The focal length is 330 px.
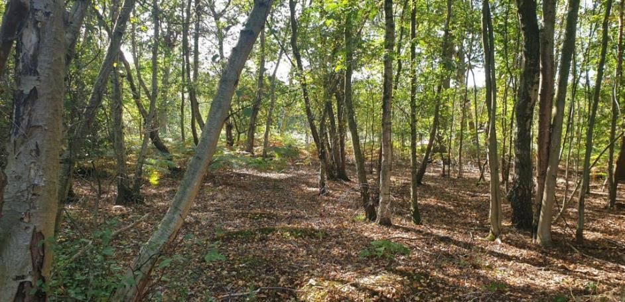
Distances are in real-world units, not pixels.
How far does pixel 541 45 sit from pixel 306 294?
18.9 ft

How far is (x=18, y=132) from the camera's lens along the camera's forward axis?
7.37ft

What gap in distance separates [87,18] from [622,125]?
1226 cm

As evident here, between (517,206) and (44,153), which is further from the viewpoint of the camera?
(517,206)

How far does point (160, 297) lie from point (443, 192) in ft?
34.8

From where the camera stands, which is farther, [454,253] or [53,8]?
[454,253]

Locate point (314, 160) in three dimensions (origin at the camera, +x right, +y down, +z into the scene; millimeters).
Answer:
(99, 554, 19969)

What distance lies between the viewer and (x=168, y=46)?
7.33 meters

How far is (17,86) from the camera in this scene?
223 centimetres

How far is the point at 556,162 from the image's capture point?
571 cm

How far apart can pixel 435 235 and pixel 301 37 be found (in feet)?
23.9

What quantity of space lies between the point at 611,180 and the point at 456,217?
5009 millimetres

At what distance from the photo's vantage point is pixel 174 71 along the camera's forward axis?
16.1m

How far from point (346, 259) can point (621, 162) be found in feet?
35.2

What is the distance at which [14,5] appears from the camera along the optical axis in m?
2.15

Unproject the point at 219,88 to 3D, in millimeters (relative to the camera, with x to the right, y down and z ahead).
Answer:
(-756, -506, 2713)

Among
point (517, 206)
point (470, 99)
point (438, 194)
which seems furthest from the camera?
point (470, 99)

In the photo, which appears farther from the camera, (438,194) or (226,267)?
(438,194)

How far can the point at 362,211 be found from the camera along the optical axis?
28.9ft

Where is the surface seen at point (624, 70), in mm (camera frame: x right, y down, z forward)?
(9239, -2401, 9922)

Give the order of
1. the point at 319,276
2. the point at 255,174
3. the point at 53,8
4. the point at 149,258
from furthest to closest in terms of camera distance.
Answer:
the point at 255,174 > the point at 319,276 > the point at 149,258 > the point at 53,8

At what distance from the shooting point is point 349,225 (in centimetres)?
764

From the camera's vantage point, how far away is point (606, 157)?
53.7ft
